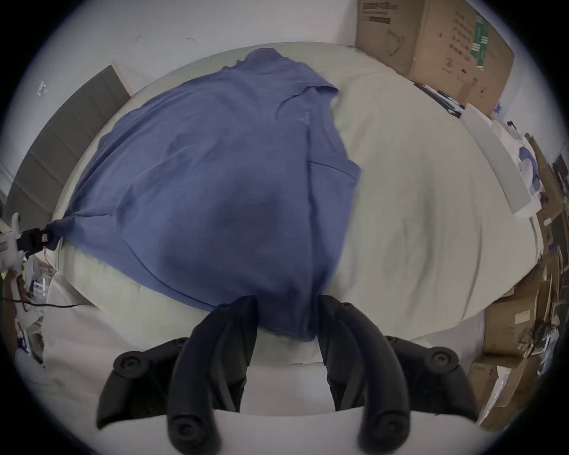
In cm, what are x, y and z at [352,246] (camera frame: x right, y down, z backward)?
(5.0, 1.4, -11.8)

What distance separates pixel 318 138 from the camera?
0.505ft

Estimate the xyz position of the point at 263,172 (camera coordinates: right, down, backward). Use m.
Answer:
(-0.018, -0.049, -0.143)

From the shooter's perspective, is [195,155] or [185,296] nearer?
[185,296]

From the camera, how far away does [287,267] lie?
11.5 cm

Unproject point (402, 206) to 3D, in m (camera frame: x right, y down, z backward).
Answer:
(0.105, -0.019, -0.126)

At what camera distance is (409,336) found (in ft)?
0.287

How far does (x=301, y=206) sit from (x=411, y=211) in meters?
0.101

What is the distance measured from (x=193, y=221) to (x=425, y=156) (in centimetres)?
26.8

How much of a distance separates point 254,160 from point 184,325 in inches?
6.34

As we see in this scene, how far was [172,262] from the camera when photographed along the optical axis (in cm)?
12.4

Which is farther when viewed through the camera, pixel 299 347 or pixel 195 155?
pixel 195 155

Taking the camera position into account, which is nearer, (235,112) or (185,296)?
(185,296)

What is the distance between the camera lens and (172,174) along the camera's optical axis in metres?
0.150

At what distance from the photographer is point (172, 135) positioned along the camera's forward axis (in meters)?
0.167

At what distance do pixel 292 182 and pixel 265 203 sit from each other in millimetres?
29

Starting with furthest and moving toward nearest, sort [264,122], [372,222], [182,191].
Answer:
[264,122], [182,191], [372,222]

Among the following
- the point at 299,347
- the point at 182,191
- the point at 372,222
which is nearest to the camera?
the point at 299,347

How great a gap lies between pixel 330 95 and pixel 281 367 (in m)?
0.315

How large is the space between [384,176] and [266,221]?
0.387ft

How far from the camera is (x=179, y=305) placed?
0.118m

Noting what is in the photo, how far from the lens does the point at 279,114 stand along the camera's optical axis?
0.169 meters

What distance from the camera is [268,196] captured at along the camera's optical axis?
0.136m
